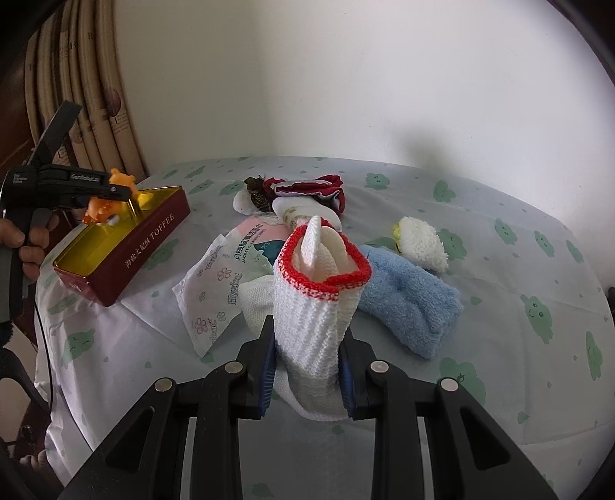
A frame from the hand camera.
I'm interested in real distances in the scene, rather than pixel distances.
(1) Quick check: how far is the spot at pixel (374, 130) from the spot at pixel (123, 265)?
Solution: Approx. 0.488 meters
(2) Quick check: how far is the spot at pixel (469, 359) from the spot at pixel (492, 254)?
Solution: Approx. 0.163 meters
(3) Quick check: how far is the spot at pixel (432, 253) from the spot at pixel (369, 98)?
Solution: Approx. 0.345 meters
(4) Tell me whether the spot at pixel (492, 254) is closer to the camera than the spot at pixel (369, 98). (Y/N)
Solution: Y
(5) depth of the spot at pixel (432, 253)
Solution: Approx. 0.206 meters
